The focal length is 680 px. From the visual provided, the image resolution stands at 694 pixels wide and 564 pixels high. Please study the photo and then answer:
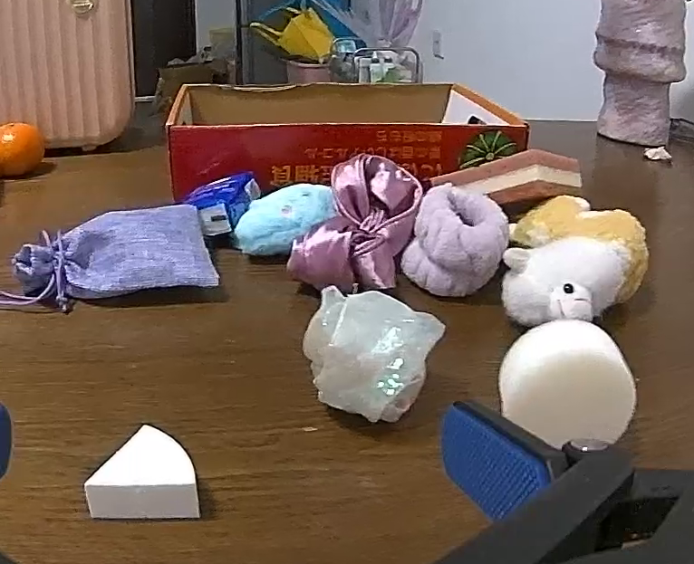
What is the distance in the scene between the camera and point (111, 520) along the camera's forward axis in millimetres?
248

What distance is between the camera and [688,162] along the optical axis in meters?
0.80

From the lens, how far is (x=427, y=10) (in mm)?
2201

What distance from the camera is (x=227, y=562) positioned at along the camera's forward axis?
23.6 centimetres

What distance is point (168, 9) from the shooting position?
455.2 cm

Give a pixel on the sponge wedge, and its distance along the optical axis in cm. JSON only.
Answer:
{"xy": [144, 476], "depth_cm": 24.6}

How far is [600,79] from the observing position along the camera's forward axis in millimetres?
1292

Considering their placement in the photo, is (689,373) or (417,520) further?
(689,373)

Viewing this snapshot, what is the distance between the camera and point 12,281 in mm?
430

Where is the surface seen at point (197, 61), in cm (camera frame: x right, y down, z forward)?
(-101.7, -154.0, 446.3)

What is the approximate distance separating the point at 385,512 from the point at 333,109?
59.8cm

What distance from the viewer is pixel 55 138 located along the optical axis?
27.58 inches

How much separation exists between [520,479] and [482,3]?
1.89 metres

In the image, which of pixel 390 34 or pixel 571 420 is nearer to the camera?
pixel 571 420

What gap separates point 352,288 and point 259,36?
2965 millimetres

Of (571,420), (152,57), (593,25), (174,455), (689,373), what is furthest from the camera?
(152,57)

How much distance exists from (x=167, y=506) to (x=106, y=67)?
576 millimetres

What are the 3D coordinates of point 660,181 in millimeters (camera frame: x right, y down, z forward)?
(362, -107, 712)
